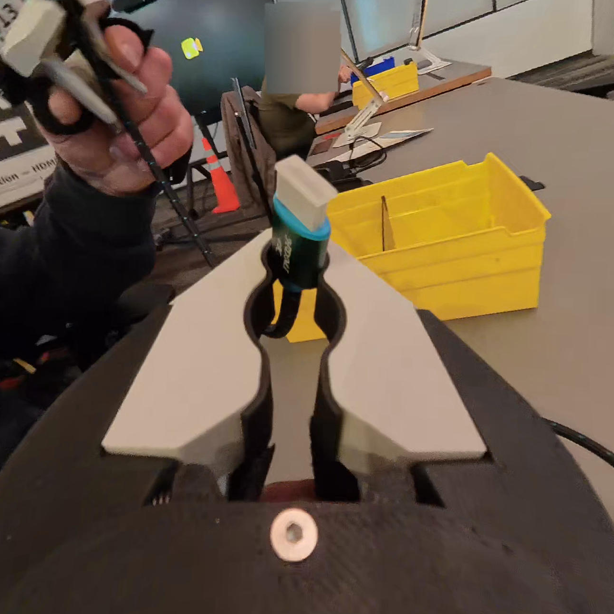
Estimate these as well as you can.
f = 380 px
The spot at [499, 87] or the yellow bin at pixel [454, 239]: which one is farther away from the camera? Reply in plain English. Looks like the spot at [499, 87].
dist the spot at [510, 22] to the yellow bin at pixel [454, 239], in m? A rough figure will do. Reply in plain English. My estimate is 5.2 m.
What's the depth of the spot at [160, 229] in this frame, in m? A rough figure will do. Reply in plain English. That's 3.9 m.
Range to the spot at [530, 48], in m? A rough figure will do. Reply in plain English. 4.1 m or so.
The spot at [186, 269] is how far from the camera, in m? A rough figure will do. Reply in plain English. Estimated at 2.8 m.
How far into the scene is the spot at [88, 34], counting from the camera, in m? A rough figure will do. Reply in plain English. Close to 0.2 m.
